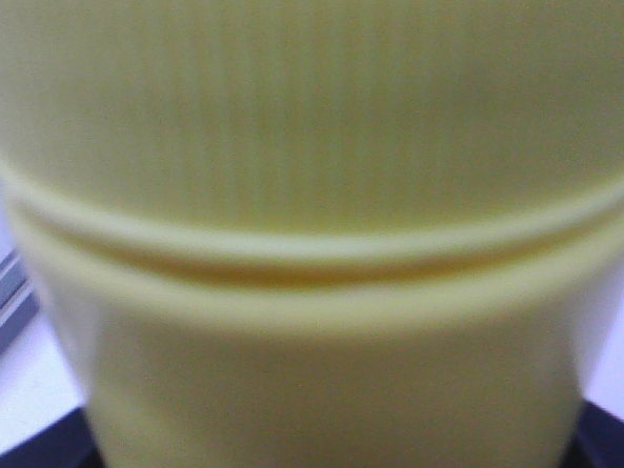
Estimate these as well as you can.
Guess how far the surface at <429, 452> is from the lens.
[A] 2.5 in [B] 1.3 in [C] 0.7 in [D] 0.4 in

[A]

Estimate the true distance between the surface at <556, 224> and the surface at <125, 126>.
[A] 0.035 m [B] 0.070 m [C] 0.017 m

[B]

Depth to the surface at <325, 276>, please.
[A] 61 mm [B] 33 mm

[A]

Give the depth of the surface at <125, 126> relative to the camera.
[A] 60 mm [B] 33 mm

[A]

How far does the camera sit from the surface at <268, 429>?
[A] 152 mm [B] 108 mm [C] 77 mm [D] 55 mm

[D]

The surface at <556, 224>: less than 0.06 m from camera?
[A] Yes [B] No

[B]

